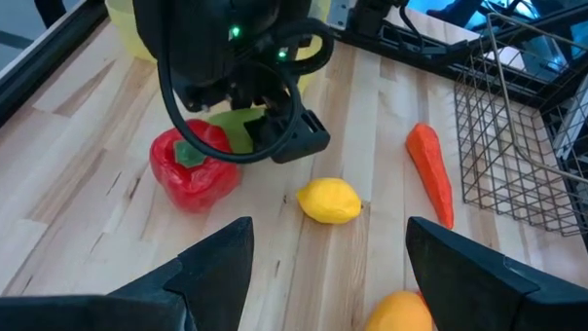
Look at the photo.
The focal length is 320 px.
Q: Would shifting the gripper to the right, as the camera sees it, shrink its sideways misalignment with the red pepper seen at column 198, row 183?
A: no
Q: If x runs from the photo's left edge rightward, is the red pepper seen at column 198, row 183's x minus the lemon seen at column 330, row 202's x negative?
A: yes
